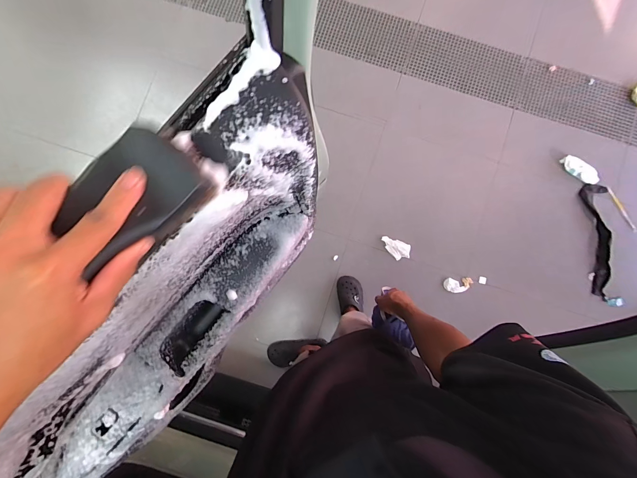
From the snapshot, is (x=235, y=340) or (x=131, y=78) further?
(x=131, y=78)

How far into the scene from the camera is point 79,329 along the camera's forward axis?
0.202m

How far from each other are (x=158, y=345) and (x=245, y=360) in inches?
42.90

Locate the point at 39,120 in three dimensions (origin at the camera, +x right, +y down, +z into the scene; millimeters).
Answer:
(-1525, -647, 1736)

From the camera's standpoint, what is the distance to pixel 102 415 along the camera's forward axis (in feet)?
1.687

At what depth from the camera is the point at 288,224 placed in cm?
52.1

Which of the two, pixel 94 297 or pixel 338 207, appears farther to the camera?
pixel 338 207

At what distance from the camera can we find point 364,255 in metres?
1.565

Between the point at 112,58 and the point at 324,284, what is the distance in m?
1.731

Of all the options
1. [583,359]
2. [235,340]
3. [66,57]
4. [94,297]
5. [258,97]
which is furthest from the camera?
[66,57]

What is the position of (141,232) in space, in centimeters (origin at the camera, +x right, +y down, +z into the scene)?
(-12.7, -0.5, 22.6)

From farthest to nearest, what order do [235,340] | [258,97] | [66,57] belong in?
[66,57] → [235,340] → [258,97]

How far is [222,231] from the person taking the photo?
14.48 inches

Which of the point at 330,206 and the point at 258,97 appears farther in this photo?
the point at 330,206

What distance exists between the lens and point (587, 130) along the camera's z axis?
72.46 inches

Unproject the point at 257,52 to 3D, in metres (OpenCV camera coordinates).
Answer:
(-0.052, -0.158, 0.269)

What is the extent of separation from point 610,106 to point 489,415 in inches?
92.58

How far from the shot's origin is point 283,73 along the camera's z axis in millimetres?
282

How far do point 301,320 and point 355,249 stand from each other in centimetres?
43.7

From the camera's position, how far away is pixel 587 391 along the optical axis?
244mm

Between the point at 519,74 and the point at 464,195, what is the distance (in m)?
0.709

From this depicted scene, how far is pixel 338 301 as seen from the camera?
1544 millimetres

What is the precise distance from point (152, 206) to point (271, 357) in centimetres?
138.1
